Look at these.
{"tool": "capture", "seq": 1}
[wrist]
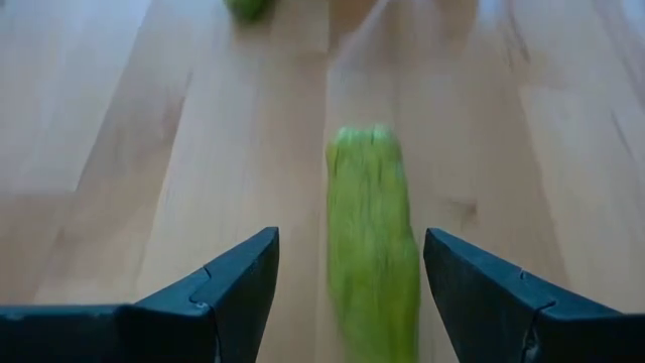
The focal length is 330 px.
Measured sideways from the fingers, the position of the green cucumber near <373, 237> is 0.010m to the right.
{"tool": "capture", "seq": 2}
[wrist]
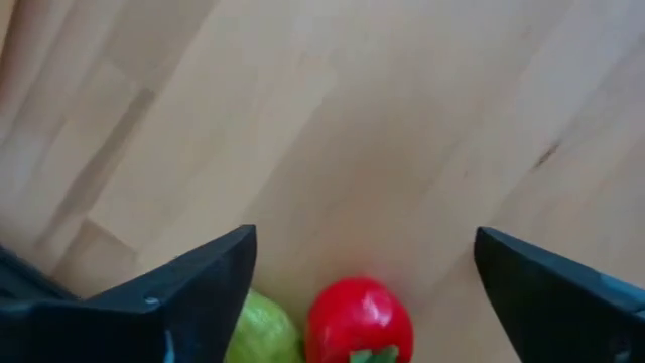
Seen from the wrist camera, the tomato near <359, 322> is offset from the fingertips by 0.009m to the right.
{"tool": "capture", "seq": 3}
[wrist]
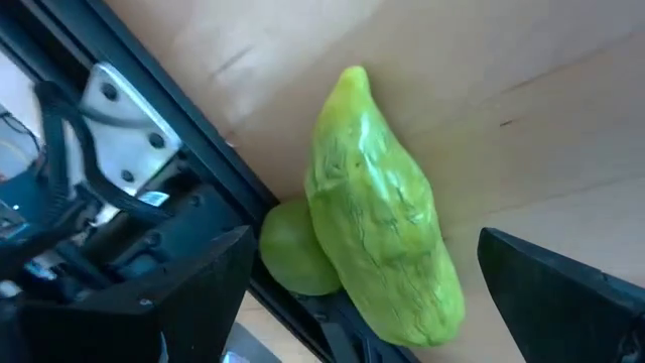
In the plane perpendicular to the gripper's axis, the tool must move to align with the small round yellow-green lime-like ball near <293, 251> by 0.025m to the left and 0.026m down.
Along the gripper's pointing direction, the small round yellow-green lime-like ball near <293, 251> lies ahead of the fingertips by 0.036m.
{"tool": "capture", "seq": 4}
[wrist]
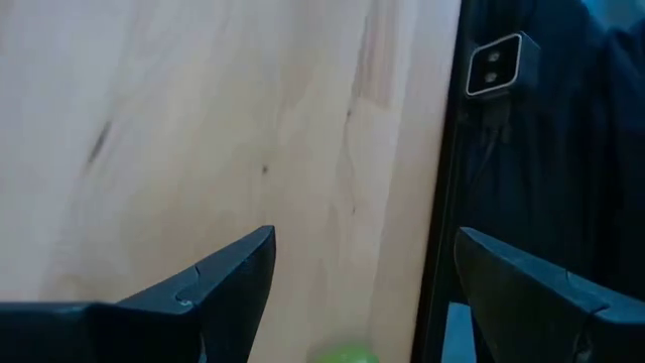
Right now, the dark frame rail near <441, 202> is 0.189m from the gripper tips.
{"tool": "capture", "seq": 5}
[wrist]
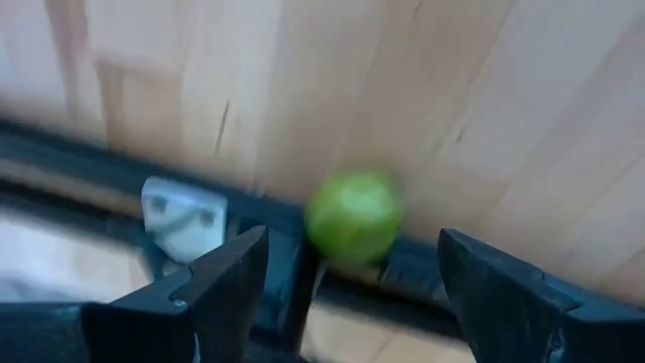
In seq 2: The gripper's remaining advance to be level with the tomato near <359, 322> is 0.055m.
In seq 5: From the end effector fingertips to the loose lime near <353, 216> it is 0.058m.
